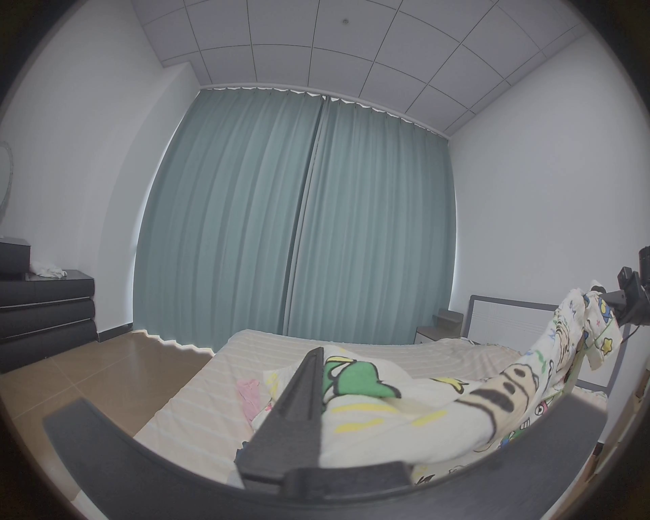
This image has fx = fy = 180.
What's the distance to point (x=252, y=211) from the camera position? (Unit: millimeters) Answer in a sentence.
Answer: Looking through the camera, point (x=252, y=211) is about 1410 millimeters away.
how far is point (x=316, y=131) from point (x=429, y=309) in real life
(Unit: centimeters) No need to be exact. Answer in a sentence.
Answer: Point (x=429, y=309) and point (x=316, y=131) are 222 centimeters apart.
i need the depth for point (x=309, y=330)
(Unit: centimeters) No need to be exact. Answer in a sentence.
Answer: The camera sees point (x=309, y=330) at a depth of 144 centimeters.
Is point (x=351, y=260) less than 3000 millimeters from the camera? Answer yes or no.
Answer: Yes
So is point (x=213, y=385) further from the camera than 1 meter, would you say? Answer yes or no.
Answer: No
